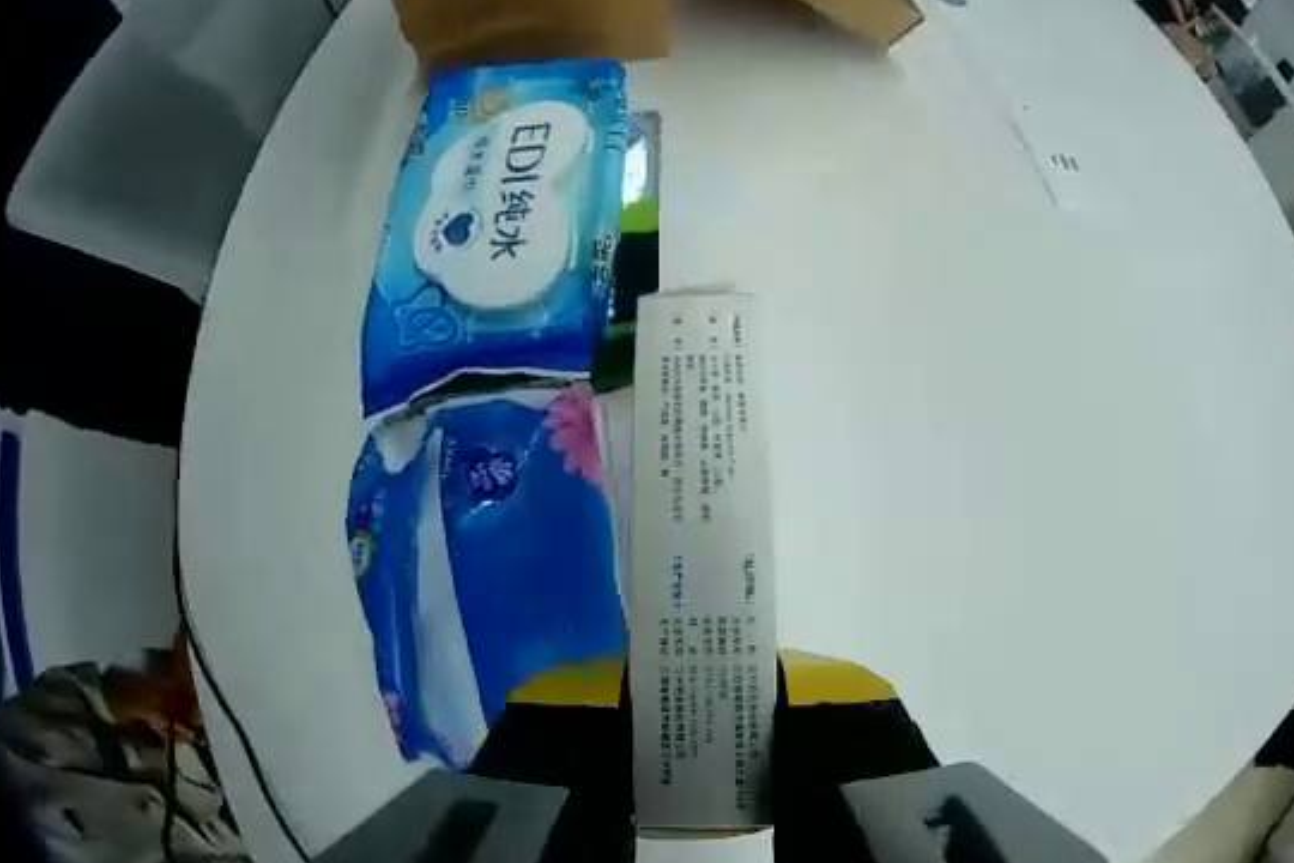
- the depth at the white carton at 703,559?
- 94mm
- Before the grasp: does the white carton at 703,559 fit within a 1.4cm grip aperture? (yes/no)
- no
